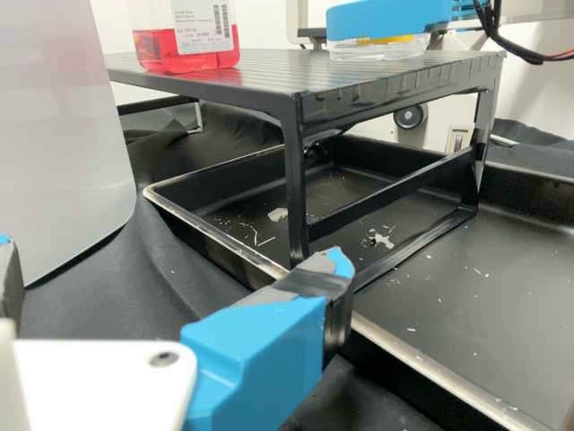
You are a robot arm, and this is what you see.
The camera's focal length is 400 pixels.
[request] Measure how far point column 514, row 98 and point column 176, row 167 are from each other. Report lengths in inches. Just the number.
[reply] 21.6
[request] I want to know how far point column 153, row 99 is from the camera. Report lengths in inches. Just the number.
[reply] 29.6
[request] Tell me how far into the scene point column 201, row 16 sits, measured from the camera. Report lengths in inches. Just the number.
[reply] 12.7
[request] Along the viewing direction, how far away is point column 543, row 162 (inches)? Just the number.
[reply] 20.5
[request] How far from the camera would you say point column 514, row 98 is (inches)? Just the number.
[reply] 25.8
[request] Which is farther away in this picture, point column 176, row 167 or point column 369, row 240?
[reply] point column 176, row 167
